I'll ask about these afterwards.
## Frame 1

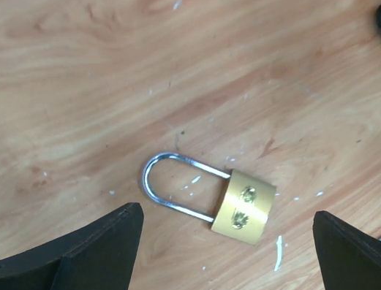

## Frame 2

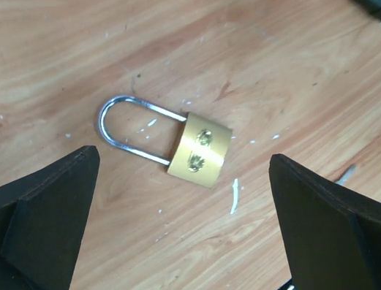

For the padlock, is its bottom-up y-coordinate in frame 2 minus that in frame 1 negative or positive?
positive
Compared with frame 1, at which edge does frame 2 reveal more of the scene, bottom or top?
bottom
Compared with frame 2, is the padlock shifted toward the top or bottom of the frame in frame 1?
bottom
